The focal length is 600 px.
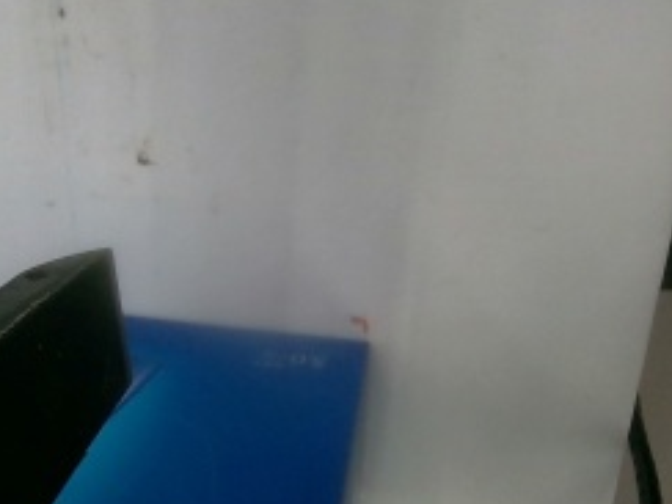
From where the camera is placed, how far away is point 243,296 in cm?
31.5

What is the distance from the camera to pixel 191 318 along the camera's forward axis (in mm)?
323

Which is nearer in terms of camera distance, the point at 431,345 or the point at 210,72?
the point at 210,72

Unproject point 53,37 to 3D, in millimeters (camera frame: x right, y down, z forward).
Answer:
(-134, -102, 287)

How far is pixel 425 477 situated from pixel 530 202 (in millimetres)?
166

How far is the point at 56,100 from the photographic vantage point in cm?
29.6

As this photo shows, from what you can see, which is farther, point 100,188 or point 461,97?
point 100,188

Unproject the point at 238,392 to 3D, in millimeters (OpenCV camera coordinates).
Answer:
(-42, 61, 261)

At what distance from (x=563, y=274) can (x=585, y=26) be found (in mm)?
115

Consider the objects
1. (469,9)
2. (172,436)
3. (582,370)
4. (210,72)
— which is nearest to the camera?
(172,436)

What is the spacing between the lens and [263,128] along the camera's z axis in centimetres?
28.7

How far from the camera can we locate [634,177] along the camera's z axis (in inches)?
10.74

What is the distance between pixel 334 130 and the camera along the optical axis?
0.28 meters

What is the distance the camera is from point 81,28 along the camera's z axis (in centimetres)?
28.4

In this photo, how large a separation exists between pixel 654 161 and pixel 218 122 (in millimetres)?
204

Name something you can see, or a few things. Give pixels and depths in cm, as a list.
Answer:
- blue box [216, 458]: 21.7 cm

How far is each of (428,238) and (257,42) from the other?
0.12 meters

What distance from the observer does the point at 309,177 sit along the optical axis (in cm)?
29.1
